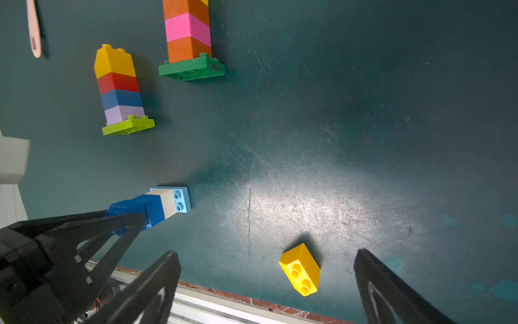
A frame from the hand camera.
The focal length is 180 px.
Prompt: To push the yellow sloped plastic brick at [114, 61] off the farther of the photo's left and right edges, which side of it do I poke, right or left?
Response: Left.

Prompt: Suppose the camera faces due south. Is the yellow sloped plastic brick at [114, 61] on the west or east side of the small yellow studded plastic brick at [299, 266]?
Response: East.

